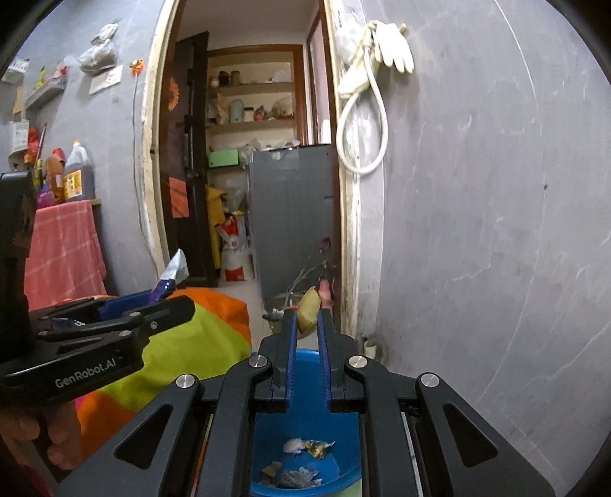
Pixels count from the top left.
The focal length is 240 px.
sensor-to-yellowish scrap at (308, 309) distance: 120 mm.
the blue basin at (305, 432) depth from viewpoint: 402 mm.
measured depth of pixel (318, 190): 1142 mm.
nearest to cam (pixel (250, 86)|pixel (397, 98)): Pixel (397, 98).
nearest to cam (pixel (337, 253)|pixel (316, 108)): Pixel (337, 253).
viewer distance to pixel (228, 104): 1702 mm.
estimated depth of pixel (243, 217): 1684 mm.
